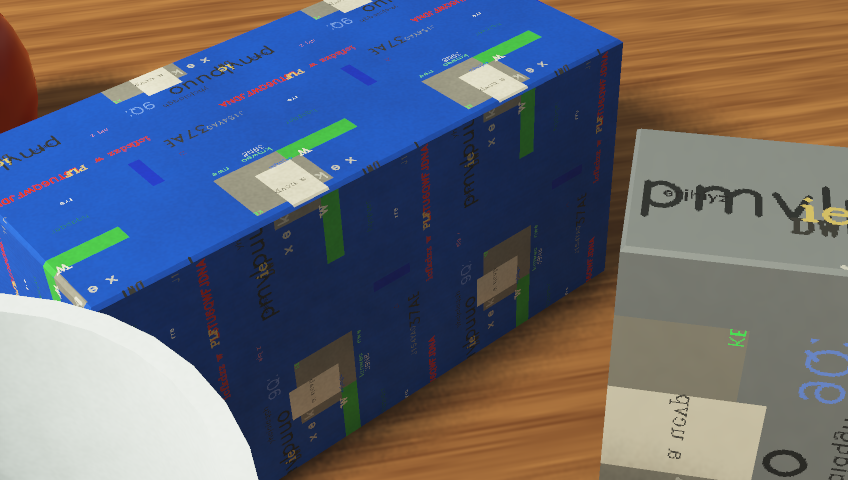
Less than 10 centimetres from the camera: is that where the spot at [382, 103] is? Reply YES or NO.
NO

From the camera, how far is the spot at [216, 331], in cm? A rough figure will do. Digits only.
23

Which of these two is further from the camera: the spot at [460, 37], the spot at [200, 383]?
spot at [460, 37]

Give the 3D distance separating the spot at [518, 182] and the spot at [373, 237]. Use cm. A rough figure will do. Digits only.
4

Please tell me the depth of the spot at [373, 237] as seen from the camera. Use cm. A rough figure will do. Digits only.
25

Identify the one closer to the camera: the spot at [281, 275] or the spot at [518, 182].
spot at [281, 275]

